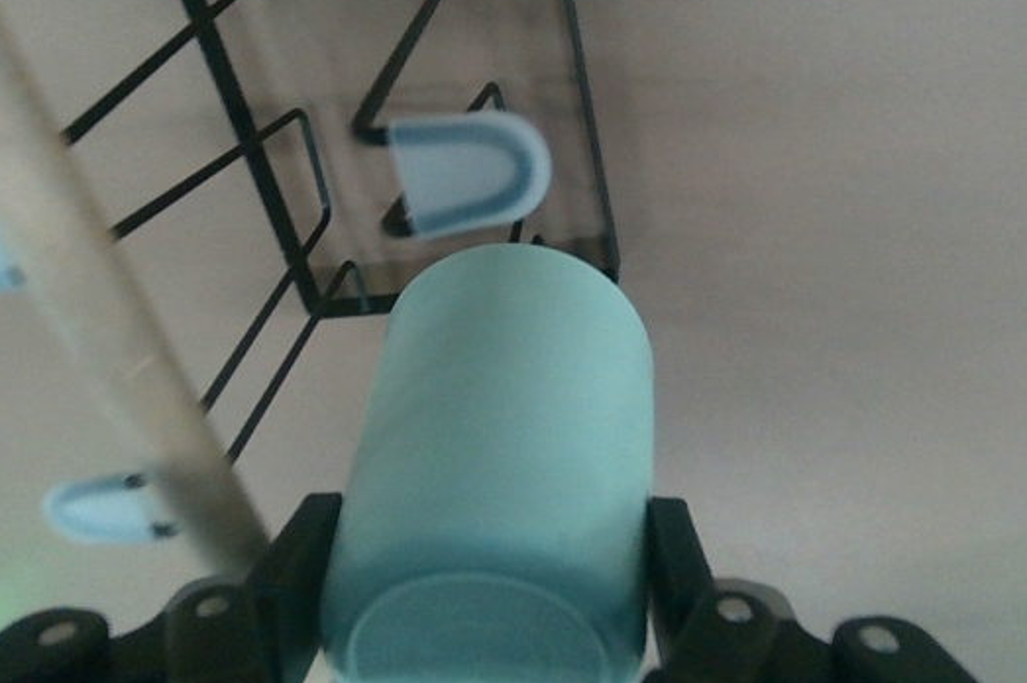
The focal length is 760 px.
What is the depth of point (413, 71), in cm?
27.2
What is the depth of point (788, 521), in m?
0.368
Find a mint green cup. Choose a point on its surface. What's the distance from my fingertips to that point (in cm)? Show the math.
Where the fingertips would meet: pixel (500, 532), depth ≈ 16.4 cm
Mint green cup: pixel (487, 585), depth ≈ 11.9 cm
Forward = object depth - fingertip depth = 11.9 - 16.4 = -4.5 cm
Right of the fingertips ≈ 0.1 cm
Down from the fingertips ≈ -0.8 cm
Straight-line distance = √(forward² + right² + down²) = √((-4.5)² + 0.1² + (-0.8)²) = 4.6 cm
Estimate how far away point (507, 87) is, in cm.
27.2
